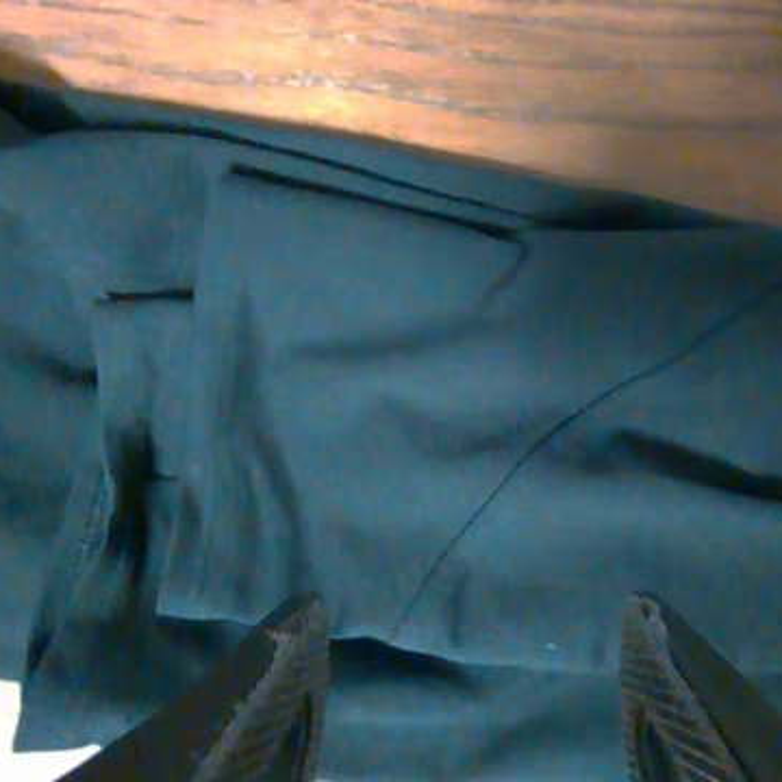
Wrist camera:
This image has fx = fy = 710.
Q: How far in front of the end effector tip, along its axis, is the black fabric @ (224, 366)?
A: About 11.2 centimetres, forward only.
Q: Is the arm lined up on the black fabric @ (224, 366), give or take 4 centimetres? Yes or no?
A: no
